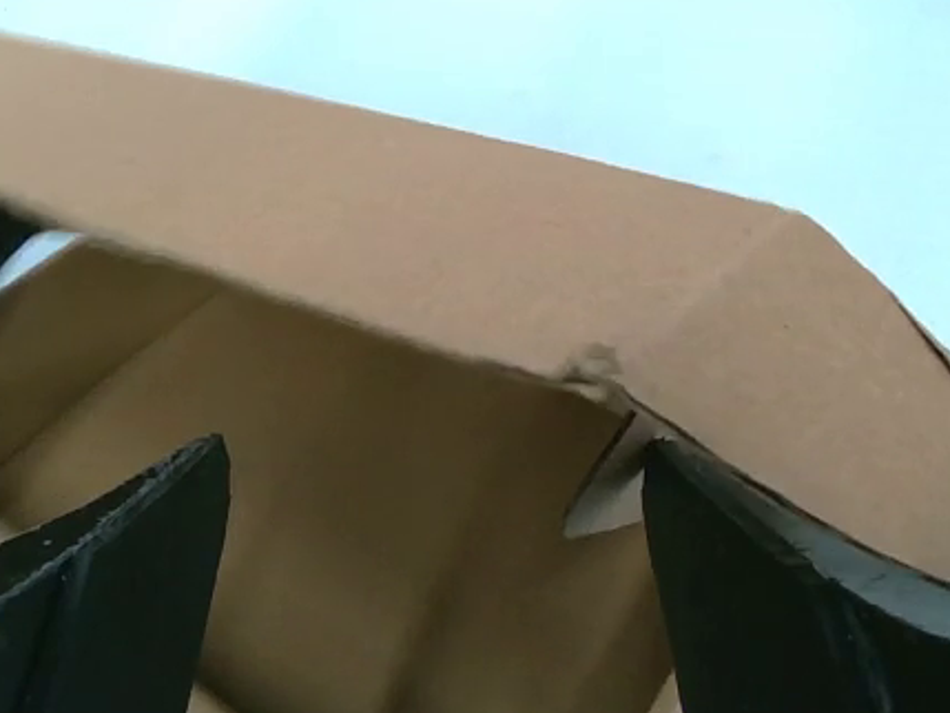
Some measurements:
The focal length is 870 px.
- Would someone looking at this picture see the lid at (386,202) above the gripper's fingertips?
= yes
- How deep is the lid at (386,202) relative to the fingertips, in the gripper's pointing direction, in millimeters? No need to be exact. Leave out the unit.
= 39
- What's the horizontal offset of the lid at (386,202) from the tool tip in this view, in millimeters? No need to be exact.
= 8 to the left
